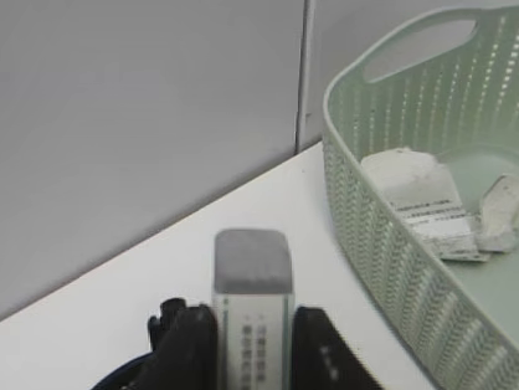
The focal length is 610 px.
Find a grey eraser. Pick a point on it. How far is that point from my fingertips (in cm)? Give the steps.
Where the fingertips would meet: at (252, 369), depth ~ 12.0 cm
Grey eraser: at (253, 257), depth ~ 12.3 cm
Ahead = object depth - fingertip depth = 12.3 - 12.0 = 0.3 cm
Right of the fingertips ~ 0.0 cm
Down from the fingertips ~ -2.2 cm
Distance = sqrt(ahead**2 + right**2 + down**2) = sqrt(0.3**2 + 0.0**2 + (-2.2)**2) = 2.2 cm
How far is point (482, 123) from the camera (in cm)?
34.8
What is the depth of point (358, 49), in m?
0.339
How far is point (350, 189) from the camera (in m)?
0.254
